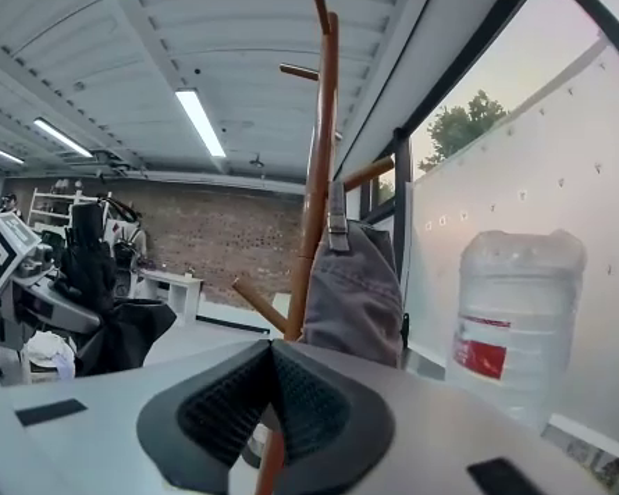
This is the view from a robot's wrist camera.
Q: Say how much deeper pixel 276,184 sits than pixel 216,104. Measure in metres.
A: 1.51
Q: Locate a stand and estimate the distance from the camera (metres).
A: 313,168, 0.26 m
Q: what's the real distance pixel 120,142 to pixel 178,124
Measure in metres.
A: 1.51
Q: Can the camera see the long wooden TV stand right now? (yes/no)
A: No.
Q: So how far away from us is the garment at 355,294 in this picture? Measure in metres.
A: 0.19
